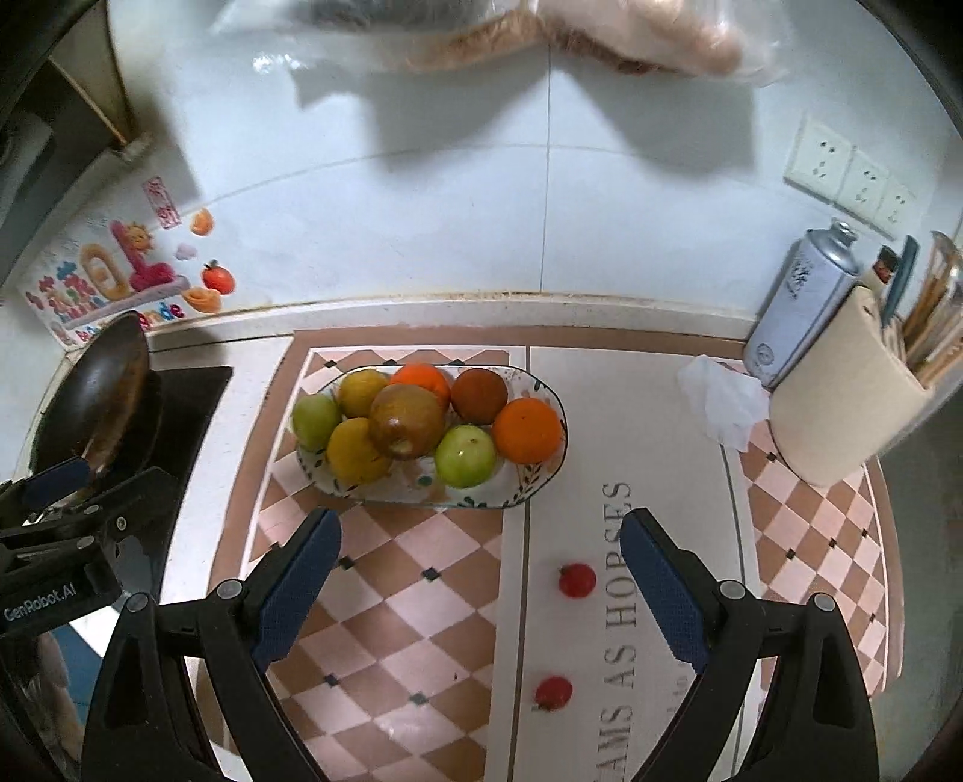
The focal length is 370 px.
width across the brownish pear: 6.1 centimetres.
estimated 3D distance, the small red tomato at pixel column 576, row 579 to the tissue at pixel column 727, row 400: 27.7 centimetres.
larger camera distance the tissue or the small red tomato at pixel column 576, row 579: The tissue.
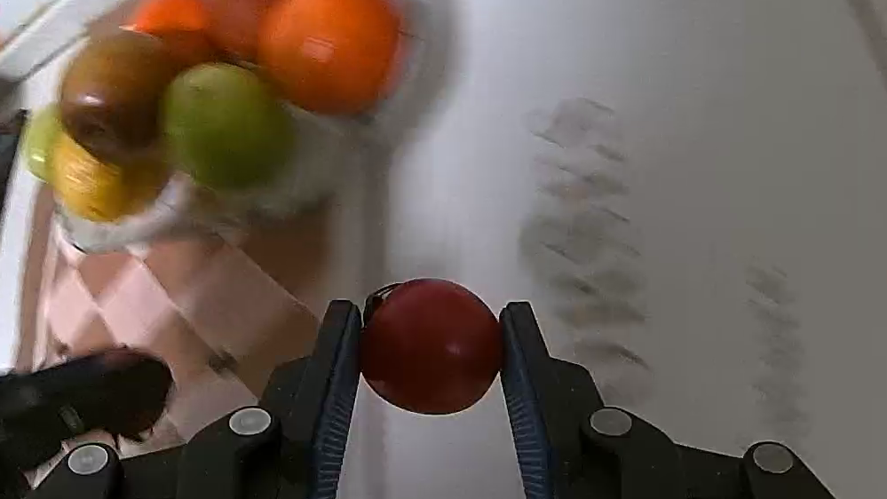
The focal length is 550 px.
width across the small red tomato at pixel column 429, row 344: 3.0 centimetres.
